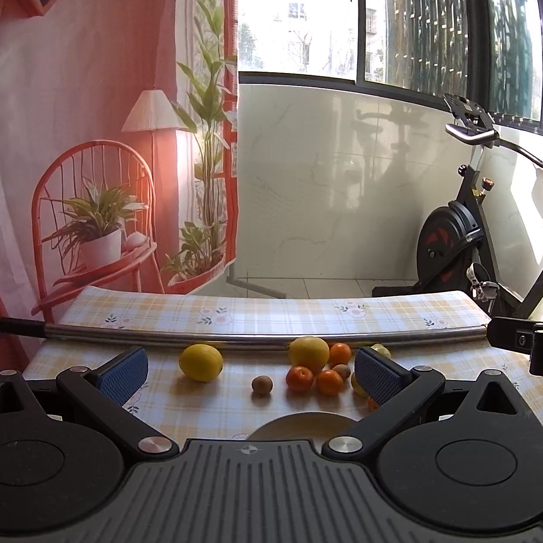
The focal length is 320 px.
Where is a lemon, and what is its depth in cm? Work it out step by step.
Pixel: (199, 362)
Opposite edges: (182, 352), (220, 372)
Span in the image = sqrt((220 - 182)^2 + (372 - 352)^2) = 43 px
Actual span ≈ 6.1 cm
Distance = focal length * actual span / span in the image = 320 * 6.1 / 43 = 45.4 cm
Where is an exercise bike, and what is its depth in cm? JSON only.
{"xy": [456, 257], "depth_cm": 114.4}
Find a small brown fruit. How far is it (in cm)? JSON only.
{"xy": [261, 384], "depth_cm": 42.7}
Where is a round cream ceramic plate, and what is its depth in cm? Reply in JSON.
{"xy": [319, 426], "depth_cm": 36.6}
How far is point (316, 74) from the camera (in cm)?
134.9
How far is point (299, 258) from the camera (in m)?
1.642
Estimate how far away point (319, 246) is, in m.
1.619
